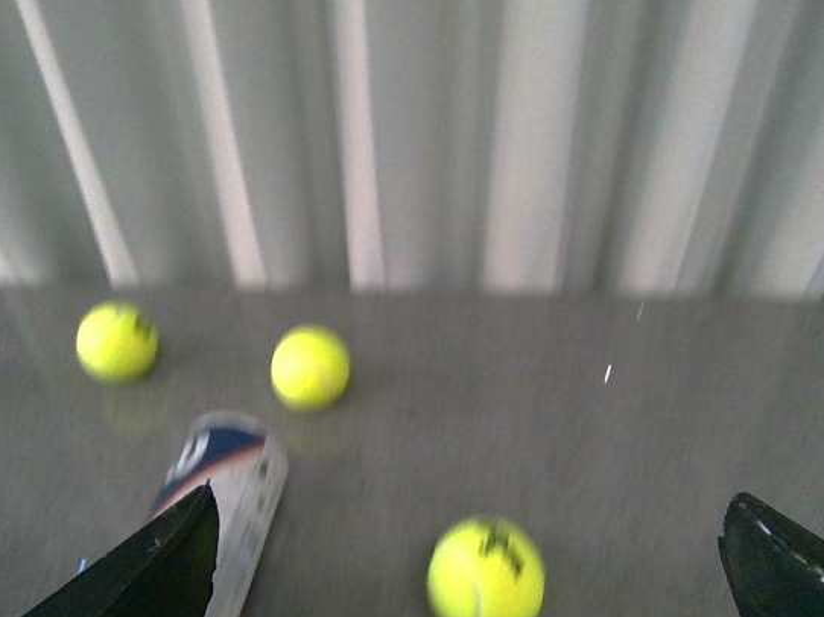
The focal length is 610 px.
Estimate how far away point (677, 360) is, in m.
0.59
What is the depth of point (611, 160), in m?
0.64
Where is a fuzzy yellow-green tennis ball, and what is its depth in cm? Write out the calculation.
Position in the image: (487, 575)
Edge pixels: (427, 582), (543, 582)
Apparent size = 543 - 427 = 116 px
Actual size ≈ 6.6 cm
Distance = focal length × actual size / apparent size = 610 × 6.6 / 116 = 34.7 cm
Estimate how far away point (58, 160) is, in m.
0.66
